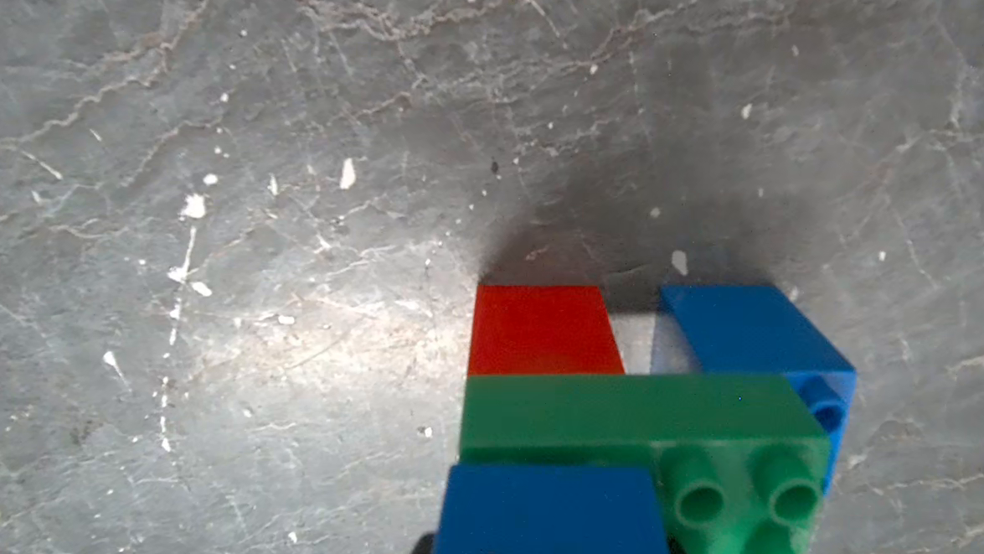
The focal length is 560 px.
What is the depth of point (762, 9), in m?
0.127
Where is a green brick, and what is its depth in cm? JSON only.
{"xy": [729, 443], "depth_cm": 9.2}
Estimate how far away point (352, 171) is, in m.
0.134
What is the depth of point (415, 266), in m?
0.143
